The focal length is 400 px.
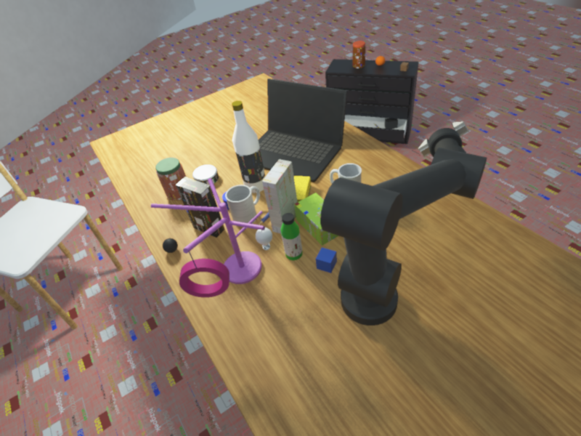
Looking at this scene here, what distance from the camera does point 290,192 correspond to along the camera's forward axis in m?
1.110

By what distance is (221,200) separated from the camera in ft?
4.223

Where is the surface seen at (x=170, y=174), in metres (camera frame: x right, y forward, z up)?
(-0.375, 1.236, 0.137)

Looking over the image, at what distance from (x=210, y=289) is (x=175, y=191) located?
509mm

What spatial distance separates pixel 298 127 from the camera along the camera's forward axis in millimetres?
1462

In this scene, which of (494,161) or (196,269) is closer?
(196,269)

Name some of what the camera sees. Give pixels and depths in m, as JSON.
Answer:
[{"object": "bottle", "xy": [247, 150], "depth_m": 1.178}, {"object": "can", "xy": [205, 174], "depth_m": 1.340}, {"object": "ball", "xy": [170, 245], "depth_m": 1.116}]

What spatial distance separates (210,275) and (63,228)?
114.9 centimetres

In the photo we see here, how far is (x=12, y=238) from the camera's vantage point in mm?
1835

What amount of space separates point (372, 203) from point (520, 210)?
1956mm

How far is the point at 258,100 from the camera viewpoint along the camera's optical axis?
1.742m

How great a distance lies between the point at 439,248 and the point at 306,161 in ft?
1.778

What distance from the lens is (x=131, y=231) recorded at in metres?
2.461

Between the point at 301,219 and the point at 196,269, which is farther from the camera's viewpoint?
the point at 301,219

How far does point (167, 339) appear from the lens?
6.190 ft

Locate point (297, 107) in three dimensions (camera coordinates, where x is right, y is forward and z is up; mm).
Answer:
(25, 1429, 397)

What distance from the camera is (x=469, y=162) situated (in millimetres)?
909

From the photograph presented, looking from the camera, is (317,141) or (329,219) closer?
(329,219)
